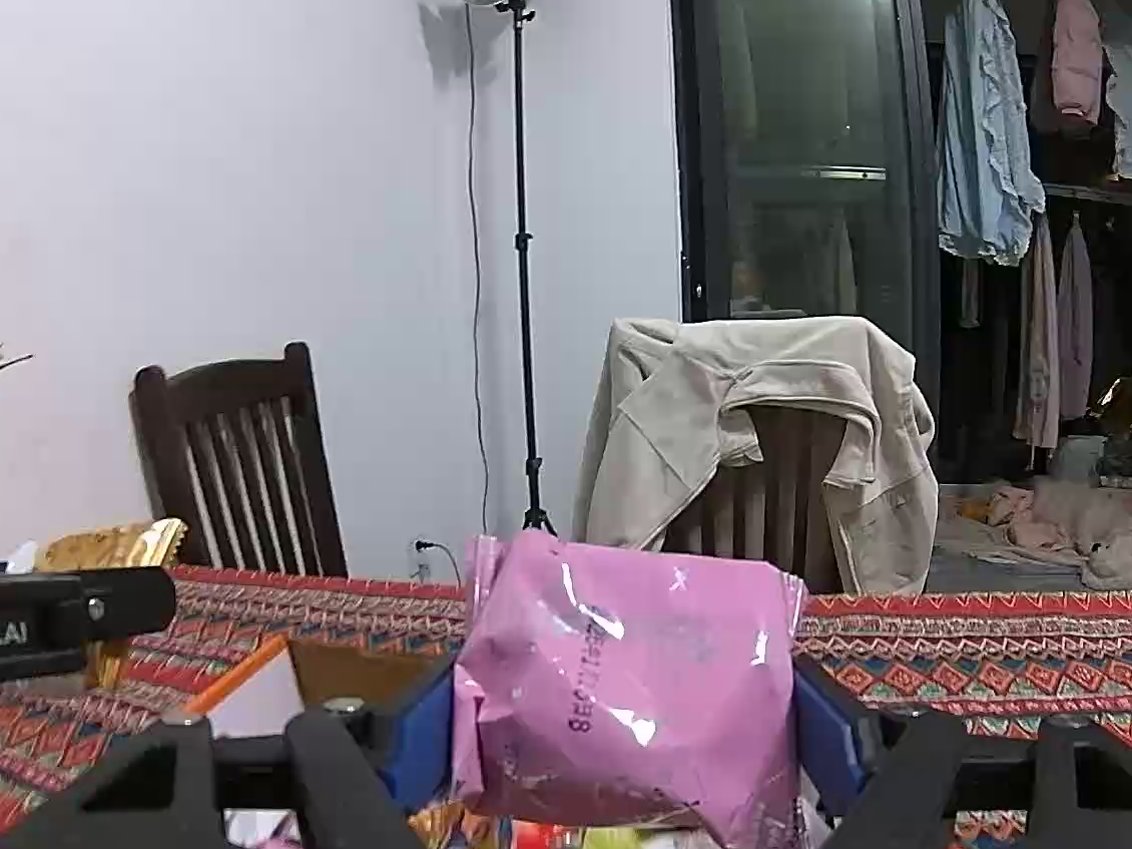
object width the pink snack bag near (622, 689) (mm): 58
